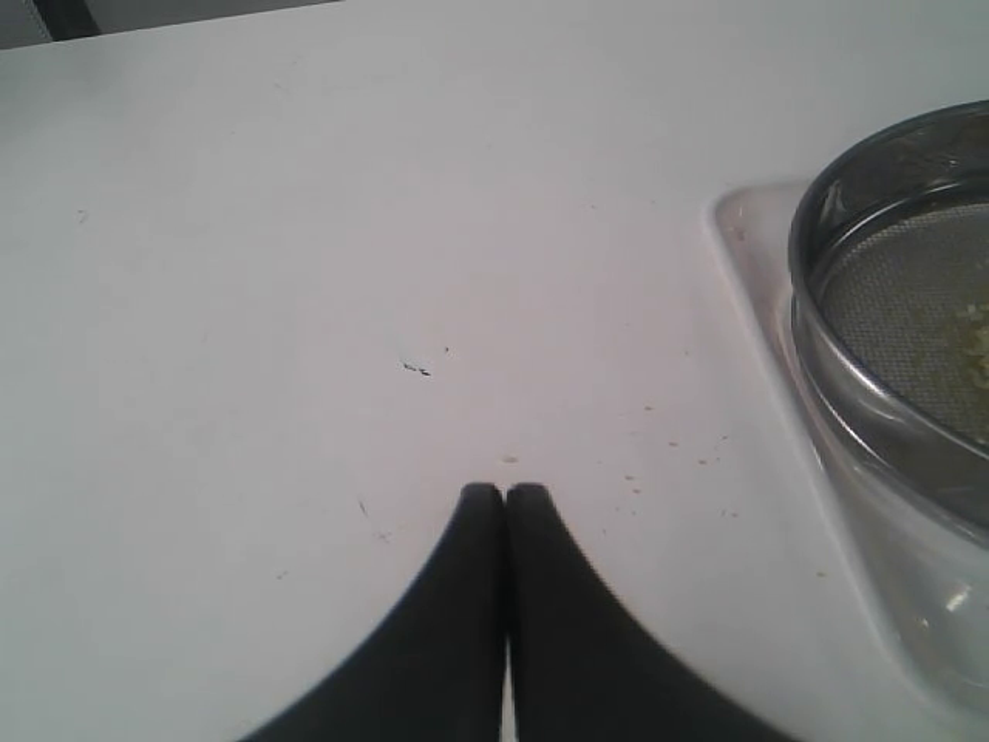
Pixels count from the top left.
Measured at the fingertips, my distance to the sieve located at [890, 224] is 0.287 metres.
